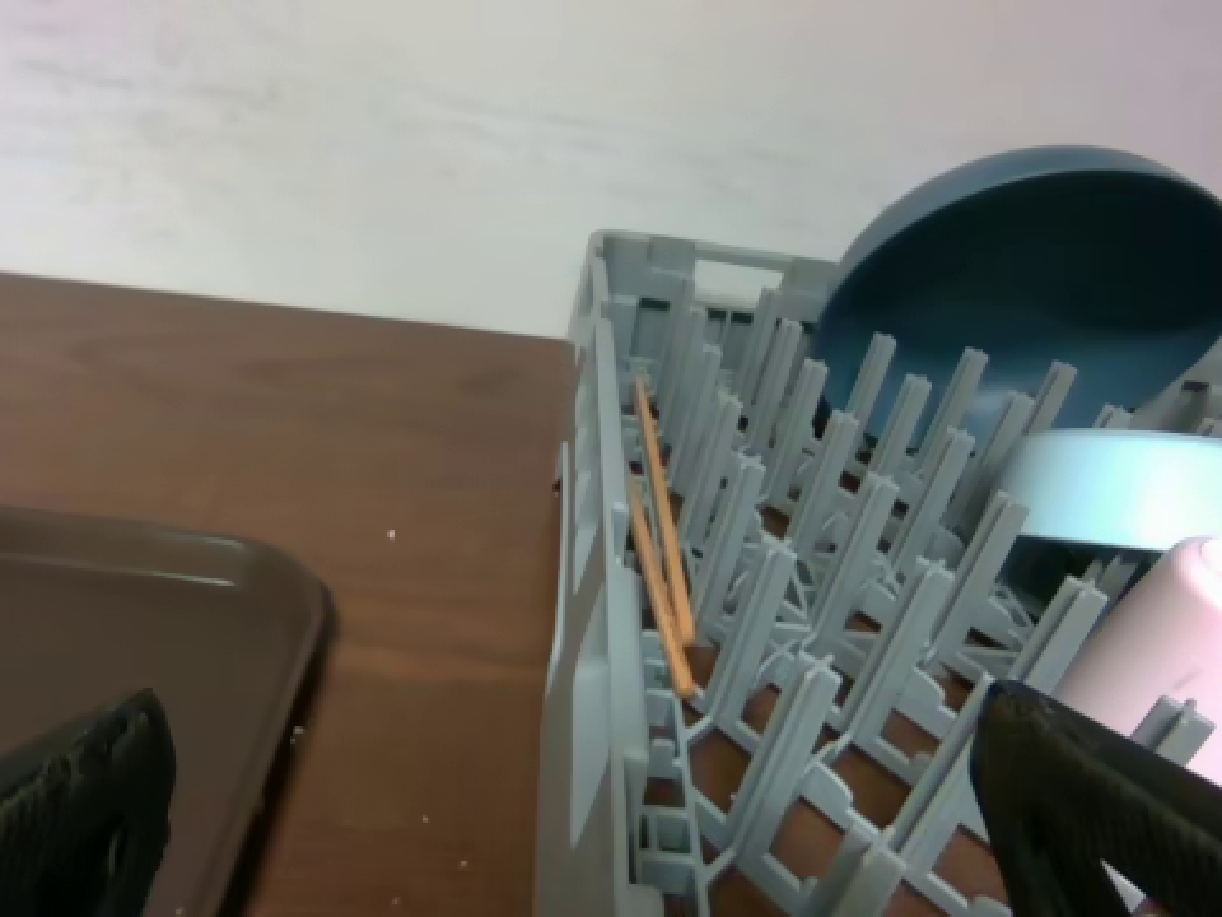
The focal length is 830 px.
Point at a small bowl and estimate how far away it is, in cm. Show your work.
Pixel: (1123, 487)
Opposite edges: (1147, 548), (1153, 434)
Span in pixels = √((1153 − 1147)² + (548 − 434)²) = 114 px
Physical span ≈ 4.6 cm
Distance = focal length × physical span ÷ span in pixels = 830 × 4.6 ÷ 114 = 33.5 cm
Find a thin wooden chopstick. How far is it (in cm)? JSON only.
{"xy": [647, 424], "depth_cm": 49.0}
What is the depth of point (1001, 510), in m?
0.323
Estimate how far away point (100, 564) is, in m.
0.345
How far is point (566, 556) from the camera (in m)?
0.336
